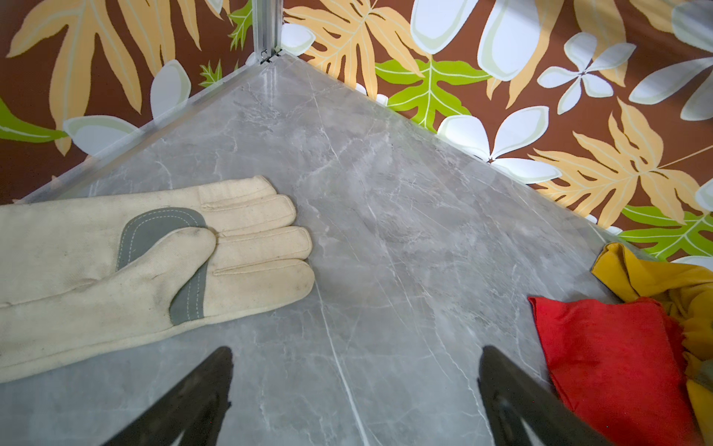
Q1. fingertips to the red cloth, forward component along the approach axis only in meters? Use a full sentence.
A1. The approach depth from the fingertips to the red cloth is about 0.110 m.

